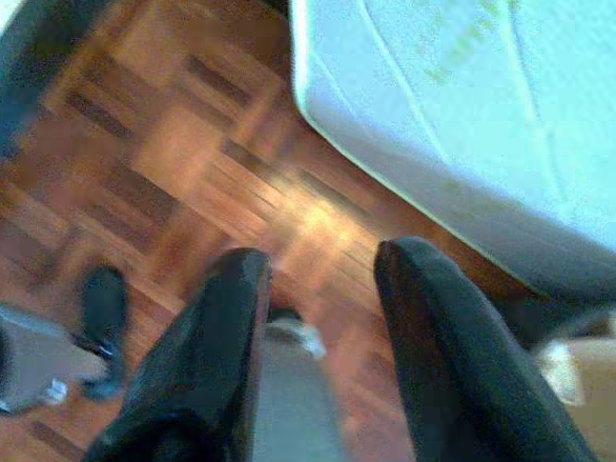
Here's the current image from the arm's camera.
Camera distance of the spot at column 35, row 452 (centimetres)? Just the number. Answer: 66.9
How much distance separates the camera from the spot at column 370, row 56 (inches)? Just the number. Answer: 12.4
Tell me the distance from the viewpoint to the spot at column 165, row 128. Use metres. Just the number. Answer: 0.689
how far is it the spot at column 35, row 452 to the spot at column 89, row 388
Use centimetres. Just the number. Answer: 18.3
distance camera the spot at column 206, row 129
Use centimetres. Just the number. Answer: 69.1
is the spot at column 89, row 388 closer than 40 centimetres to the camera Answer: No.
